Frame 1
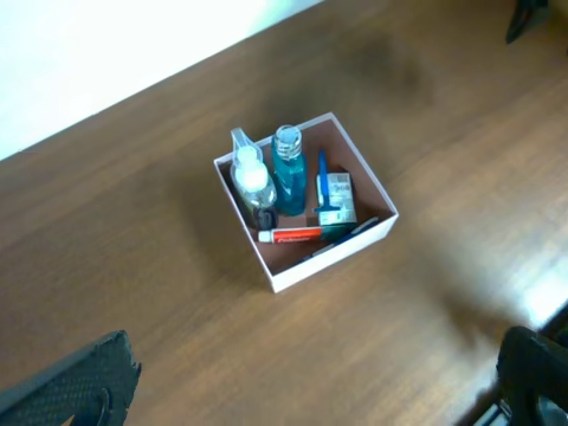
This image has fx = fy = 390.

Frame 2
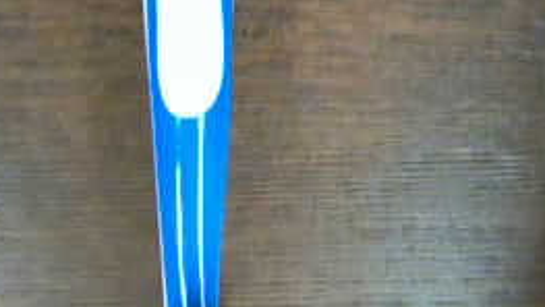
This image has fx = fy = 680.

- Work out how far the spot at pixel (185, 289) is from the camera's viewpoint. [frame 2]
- Approximately 9 cm.
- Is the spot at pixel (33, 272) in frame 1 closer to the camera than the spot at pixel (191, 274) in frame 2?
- No.
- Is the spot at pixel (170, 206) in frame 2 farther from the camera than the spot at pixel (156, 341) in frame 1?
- No.
